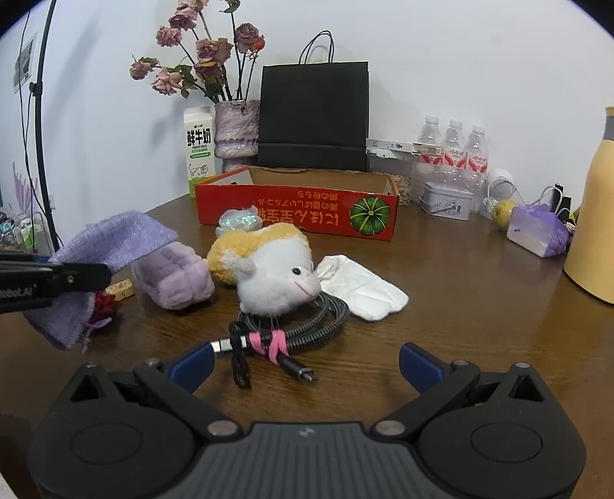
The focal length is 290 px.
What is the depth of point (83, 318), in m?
0.14
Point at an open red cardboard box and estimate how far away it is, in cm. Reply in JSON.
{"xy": [299, 213], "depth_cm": 42.5}
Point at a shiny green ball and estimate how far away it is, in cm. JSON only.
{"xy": [238, 221], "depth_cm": 32.8}
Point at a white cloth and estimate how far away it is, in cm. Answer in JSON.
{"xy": [365, 288], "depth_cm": 27.3}
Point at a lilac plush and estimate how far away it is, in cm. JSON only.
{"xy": [173, 276], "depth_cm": 22.2}
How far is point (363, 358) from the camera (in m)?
0.21
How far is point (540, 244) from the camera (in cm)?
39.4
